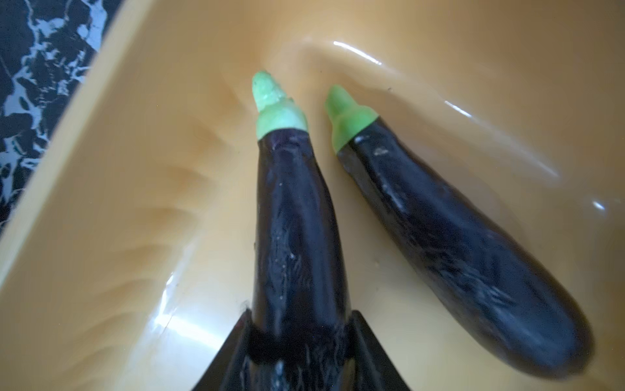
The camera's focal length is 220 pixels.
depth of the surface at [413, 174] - 9.9 centimetres
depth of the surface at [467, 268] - 8.9 centimetres
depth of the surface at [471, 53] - 10.8 centimetres
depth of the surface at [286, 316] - 6.7 centimetres
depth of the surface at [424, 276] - 10.3 centimetres
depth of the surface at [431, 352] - 12.4 centimetres
